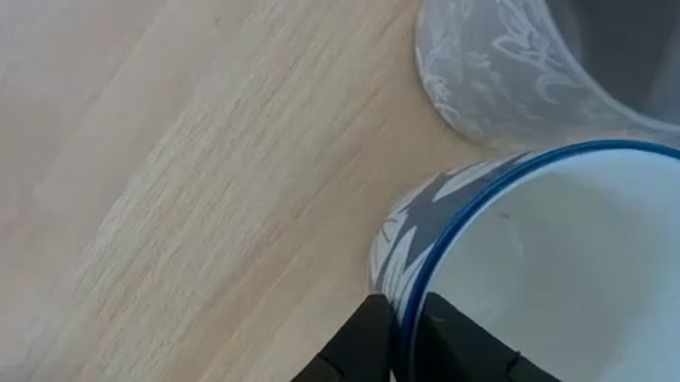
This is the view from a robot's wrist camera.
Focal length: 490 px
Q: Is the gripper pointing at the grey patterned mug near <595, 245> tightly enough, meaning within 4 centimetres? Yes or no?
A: No
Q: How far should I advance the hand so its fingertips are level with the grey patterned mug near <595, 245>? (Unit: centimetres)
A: 3.3 centimetres
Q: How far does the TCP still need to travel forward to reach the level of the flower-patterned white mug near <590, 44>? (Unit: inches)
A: 5.3 inches
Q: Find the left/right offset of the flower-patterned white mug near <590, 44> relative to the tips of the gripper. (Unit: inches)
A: Right: 3.9 inches
